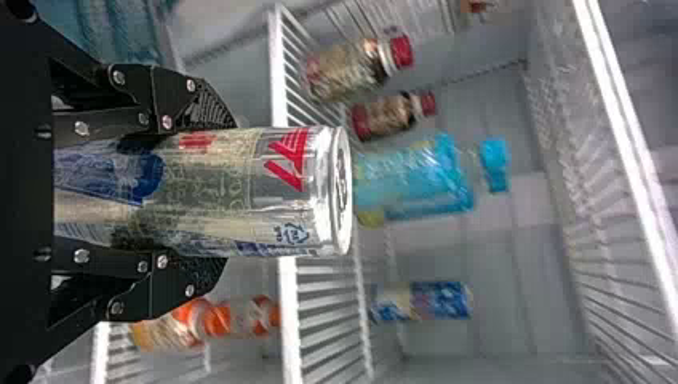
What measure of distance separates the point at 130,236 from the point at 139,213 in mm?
11

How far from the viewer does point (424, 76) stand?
599 mm

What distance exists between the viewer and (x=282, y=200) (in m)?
0.127

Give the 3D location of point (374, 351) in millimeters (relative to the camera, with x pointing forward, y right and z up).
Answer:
(478, 42, -222)

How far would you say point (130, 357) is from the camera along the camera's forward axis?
0.452 metres

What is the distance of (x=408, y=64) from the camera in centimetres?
39.0

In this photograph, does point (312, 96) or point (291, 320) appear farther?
point (312, 96)

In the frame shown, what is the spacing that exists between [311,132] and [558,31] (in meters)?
0.338

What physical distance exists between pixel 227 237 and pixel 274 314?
1.498 ft

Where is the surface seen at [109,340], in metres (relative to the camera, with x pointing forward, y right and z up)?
(0.433, -0.296, -0.188)

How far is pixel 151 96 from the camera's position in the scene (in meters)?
0.130

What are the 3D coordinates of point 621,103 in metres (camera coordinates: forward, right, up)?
(0.239, 0.192, 0.061)

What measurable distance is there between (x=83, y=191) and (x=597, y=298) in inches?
21.78

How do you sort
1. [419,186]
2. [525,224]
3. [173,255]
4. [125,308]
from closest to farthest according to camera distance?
[125,308]
[173,255]
[419,186]
[525,224]

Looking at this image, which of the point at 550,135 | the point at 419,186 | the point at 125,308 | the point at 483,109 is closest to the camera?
the point at 125,308

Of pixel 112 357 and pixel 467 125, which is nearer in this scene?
pixel 112 357

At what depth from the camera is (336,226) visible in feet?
0.445

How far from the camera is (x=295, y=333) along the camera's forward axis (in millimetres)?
314

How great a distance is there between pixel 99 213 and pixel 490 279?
556 mm

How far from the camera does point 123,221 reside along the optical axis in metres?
0.140

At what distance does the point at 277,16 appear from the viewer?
15.59 inches

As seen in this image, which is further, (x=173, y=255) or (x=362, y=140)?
(x=362, y=140)

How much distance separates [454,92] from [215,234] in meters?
0.591
